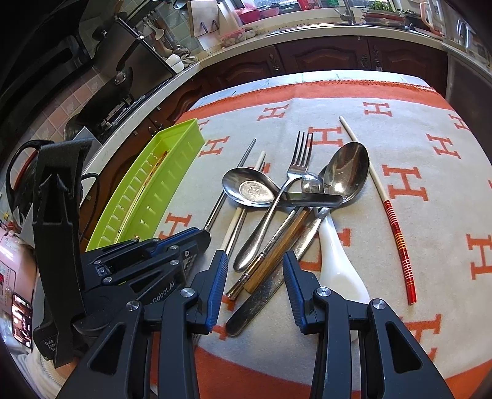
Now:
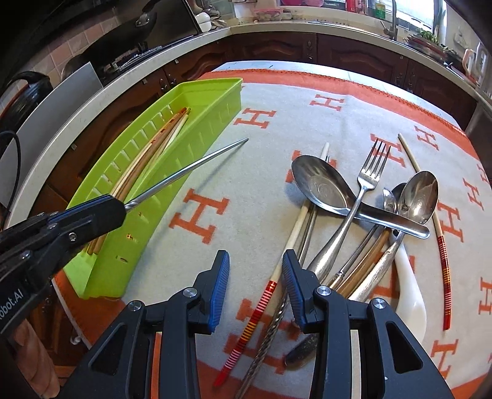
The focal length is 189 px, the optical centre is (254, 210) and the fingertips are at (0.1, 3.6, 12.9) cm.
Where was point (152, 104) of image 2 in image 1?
[139, 154]
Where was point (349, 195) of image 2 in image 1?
[274, 189]
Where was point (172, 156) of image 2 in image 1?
[150, 193]
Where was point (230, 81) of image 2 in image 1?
[188, 123]
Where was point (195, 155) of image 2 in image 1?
[170, 188]
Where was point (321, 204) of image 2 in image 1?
[249, 203]
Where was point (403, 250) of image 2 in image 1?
[328, 224]
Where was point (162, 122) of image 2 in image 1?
[150, 167]
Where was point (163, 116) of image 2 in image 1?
[149, 162]
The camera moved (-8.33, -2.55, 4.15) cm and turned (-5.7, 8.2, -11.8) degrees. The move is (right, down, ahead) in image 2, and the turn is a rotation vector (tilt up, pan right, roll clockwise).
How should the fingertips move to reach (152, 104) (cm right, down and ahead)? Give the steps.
Match in image 1: (139, 154)
Lens distortion: too large to triangulate
Depth by eye ≈ 21.3 cm
Right of the camera ≈ -14.8 cm
Down from the camera ≈ -15.5 cm
Offset = (right, down, depth) - fingertips = (-14.8, -15.5, 21.3) - (0.1, 3.6, 12.9) = (-14.9, -19.1, 8.4) cm
Between the fingers? no
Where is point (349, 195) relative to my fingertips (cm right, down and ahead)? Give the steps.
Match in image 1: (274, 189)
Lens distortion: too large to triangulate
Depth by eye ≈ 14.7 cm
Right of the camera ≈ 8.1 cm
Down from the camera ≈ -1.3 cm
Offset = (right, down, depth) - fingertips = (8.1, -1.3, 14.7) - (0.1, 3.6, 12.9) = (8.0, -4.9, 1.8) cm
Between the fingers? no
